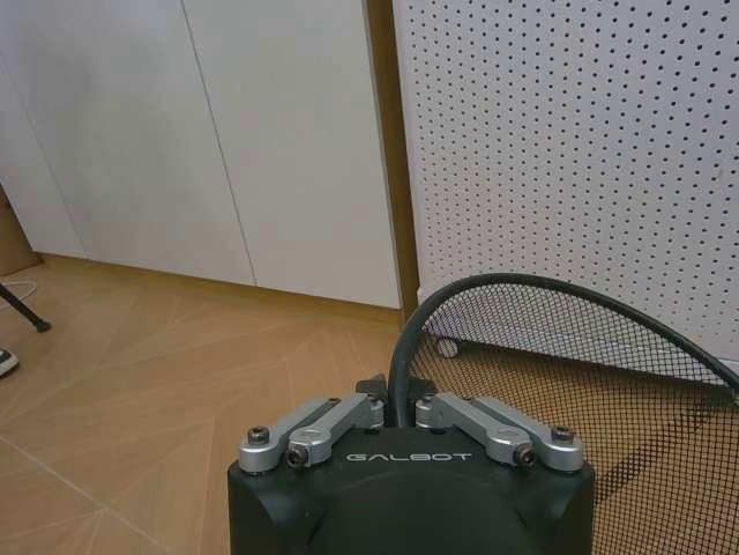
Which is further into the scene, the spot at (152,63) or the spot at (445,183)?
The spot at (152,63).

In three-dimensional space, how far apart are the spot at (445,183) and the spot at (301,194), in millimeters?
My estimate is 321 millimeters.

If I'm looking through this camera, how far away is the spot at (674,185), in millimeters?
Its depth is about 554 millimeters.

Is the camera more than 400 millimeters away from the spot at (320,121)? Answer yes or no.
Yes

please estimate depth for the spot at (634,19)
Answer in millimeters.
505 millimeters.

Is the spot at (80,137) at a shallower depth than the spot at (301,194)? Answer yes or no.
No

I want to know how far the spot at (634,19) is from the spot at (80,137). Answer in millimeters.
That's roughly 1284 millimeters.

